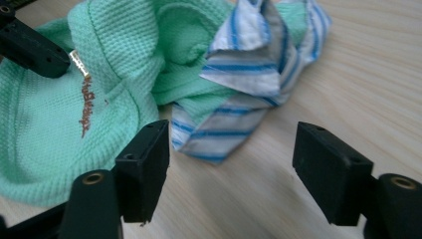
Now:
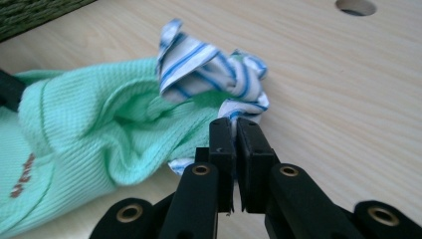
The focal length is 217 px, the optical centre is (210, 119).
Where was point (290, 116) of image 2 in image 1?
[375, 68]
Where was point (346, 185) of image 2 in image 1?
out of view
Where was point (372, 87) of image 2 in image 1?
out of view
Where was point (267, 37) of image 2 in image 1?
out of view
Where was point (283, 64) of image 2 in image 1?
[353, 10]
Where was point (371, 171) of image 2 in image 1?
out of view
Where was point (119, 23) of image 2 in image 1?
out of view
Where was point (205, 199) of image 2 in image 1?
on the gripper
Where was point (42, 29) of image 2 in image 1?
out of view
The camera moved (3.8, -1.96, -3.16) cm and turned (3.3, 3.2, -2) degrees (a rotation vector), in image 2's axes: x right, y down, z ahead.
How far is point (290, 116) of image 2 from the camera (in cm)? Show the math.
Match in image 1: (375, 68)
Lens distortion: small
Corrected for the turn = (375, 68) rotated by (-3.3, -3.2, 2) degrees = (356, 88)
Shift in x = 356 - 290 = 66 px
Pixels from centre = 356 - 210 = 146 px
Depth = (focal length × move right - pixels from centre × move ahead) / shift = (217 × 3.8 - 146 × (-3.16)) / 66 = (824.6 - (-461.36)) / 66 = 1285.96 / 66 = 19.5 cm
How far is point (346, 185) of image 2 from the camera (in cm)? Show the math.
Match in image 1: out of view, so can't triangulate
Depth ≈ 15.3 cm
